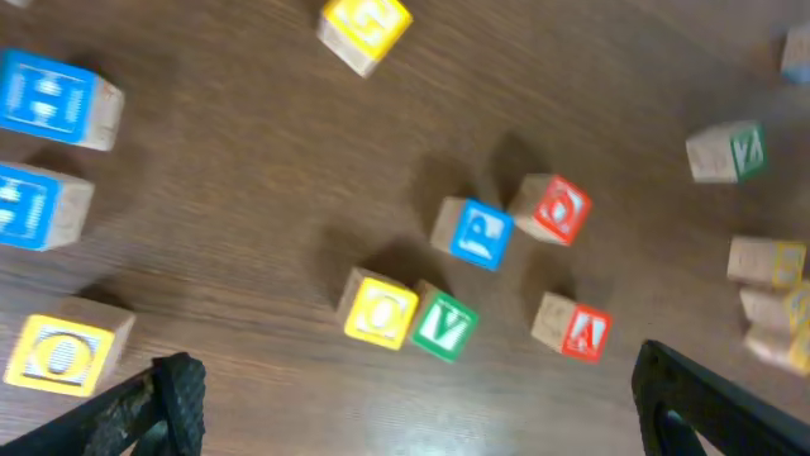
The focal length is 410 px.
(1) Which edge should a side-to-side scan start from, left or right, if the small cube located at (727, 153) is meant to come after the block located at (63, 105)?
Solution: left
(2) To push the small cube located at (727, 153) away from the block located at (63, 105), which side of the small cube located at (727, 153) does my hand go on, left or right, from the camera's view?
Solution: left
